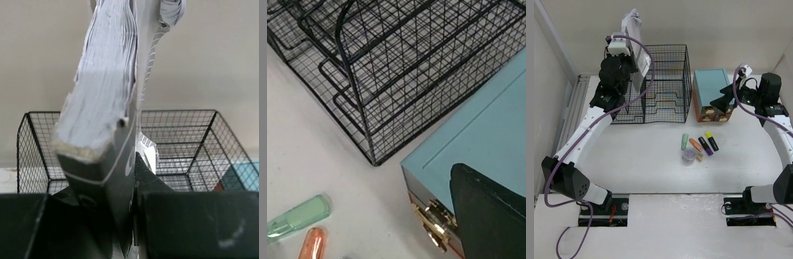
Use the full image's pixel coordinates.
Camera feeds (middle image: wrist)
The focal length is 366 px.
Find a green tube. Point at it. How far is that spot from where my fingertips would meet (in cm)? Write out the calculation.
Where the fingertips would meet: at (344, 174), depth ≈ 14.9 cm
Green tube: at (294, 218), depth ≈ 41.2 cm
Ahead = object depth − fingertip depth = 41.2 − 14.9 = 26.3 cm
Right of the fingertips ≈ -6.6 cm
Down from the fingertips ≈ 8.5 cm
Distance = √(ahead² + right² + down²) = √(26.3² + (-6.6)² + 8.5²) = 28.4 cm
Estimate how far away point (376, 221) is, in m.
0.405
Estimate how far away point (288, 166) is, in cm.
45.8
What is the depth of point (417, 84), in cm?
46.4
